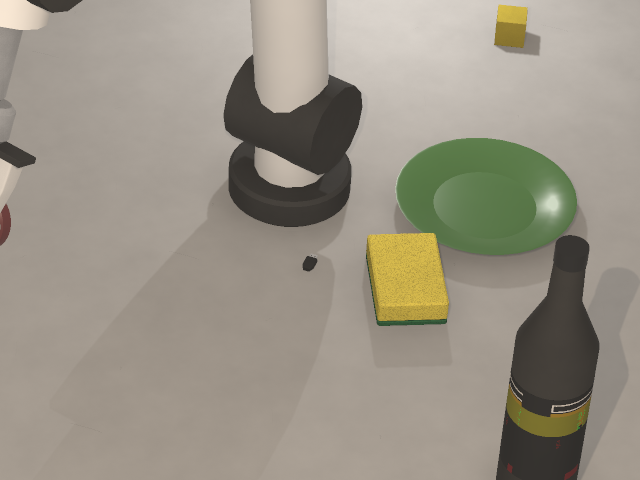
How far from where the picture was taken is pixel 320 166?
2.525 meters

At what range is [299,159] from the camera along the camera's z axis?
8.227 ft

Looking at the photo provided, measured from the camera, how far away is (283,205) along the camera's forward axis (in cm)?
254.4

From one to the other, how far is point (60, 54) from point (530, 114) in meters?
0.542

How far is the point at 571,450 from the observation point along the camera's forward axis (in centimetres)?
222.9

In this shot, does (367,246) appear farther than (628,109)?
No

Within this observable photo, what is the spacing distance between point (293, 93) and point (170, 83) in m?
0.310

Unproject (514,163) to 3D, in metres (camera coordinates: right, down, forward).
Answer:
(0.213, -0.084, 2.649)

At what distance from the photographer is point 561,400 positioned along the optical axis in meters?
2.176

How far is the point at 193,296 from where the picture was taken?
247.8cm

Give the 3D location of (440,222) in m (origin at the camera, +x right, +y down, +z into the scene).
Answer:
(0.128, -0.019, 2.576)

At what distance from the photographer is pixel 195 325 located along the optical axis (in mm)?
2445

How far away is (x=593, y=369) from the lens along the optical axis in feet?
7.138

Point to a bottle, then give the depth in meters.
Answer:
(551,377), 2.157 meters

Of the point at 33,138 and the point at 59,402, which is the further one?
the point at 33,138

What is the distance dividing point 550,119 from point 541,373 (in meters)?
0.629

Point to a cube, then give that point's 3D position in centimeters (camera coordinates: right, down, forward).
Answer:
(511,26), at (22.3, -24.8, 281.1)

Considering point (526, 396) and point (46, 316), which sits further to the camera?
point (46, 316)

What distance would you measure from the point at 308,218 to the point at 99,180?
0.772ft
